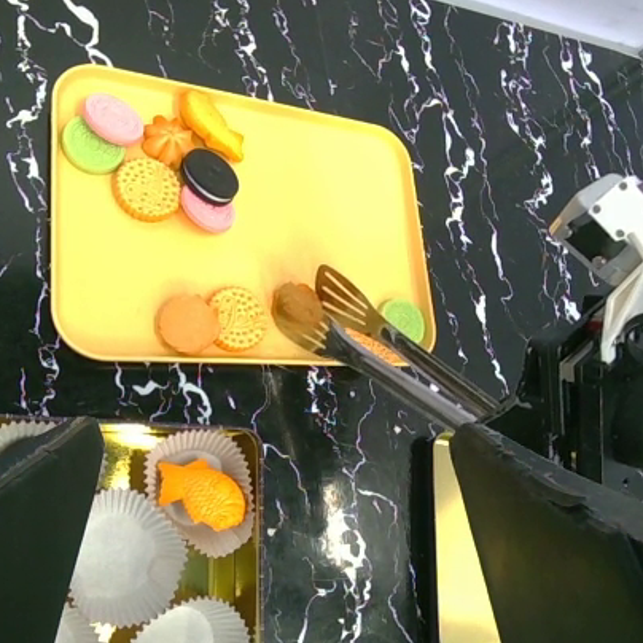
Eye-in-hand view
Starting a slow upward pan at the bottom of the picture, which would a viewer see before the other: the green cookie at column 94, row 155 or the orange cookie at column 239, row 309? the orange cookie
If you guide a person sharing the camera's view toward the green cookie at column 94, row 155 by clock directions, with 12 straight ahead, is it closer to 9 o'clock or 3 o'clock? 9 o'clock
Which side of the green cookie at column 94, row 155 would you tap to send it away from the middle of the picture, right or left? right
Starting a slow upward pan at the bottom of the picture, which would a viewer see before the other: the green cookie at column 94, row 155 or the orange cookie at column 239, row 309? the orange cookie
